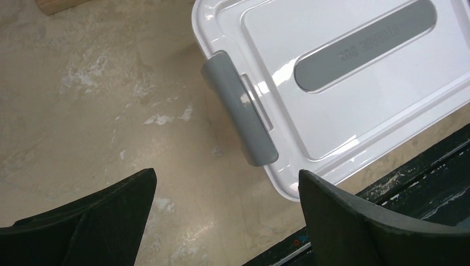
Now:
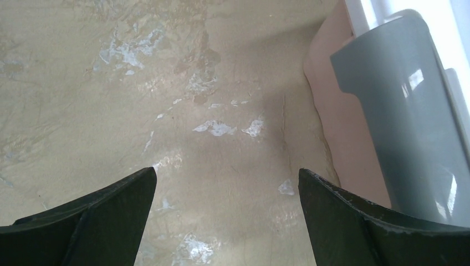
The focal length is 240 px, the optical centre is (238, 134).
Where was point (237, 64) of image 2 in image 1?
[166, 72]
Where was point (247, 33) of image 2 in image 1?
[169, 48]
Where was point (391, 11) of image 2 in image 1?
[214, 51]
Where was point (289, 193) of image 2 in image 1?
[218, 154]
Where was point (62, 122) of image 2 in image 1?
[44, 135]
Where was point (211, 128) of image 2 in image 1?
[156, 120]
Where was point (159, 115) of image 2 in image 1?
[117, 117]
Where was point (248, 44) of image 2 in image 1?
[171, 56]
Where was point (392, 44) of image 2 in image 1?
[217, 67]
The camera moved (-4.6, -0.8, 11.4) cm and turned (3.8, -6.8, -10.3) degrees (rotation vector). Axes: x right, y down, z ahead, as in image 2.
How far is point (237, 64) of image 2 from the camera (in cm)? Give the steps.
In image 1: (166, 72)
Lens distortion: small
Corrected for the turn = (166, 72) rotated by (-3.8, 6.8, 10.3) degrees = (207, 81)
Disparity in x = 207 − 237 = -30 px
Pixels from centre = 207 − 238 = -31 px
Depth = (focal length × move right − pixels from centre × move ahead) ÷ disparity = (240 × (-4.6) − (-31) × 11.4) ÷ (-30) = (-1104 − (-353.4)) ÷ (-30) = -750.6 ÷ (-30) = 25.0 cm
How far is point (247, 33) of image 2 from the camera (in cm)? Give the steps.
In image 1: (169, 48)
Lens distortion: small
Corrected for the turn = (169, 48) rotated by (-3.8, 6.8, 10.3) degrees = (214, 59)
Disparity in x = 214 − 247 = -33 px
Pixels from centre = 214 − 238 = -24 px
Depth = (focal length × move right − pixels from centre × move ahead) ÷ disparity = (240 × (-4.6) − (-24) × 11.4) ÷ (-33) = (-1104 − (-273.6)) ÷ (-33) = -830.4 ÷ (-33) = 25.2 cm
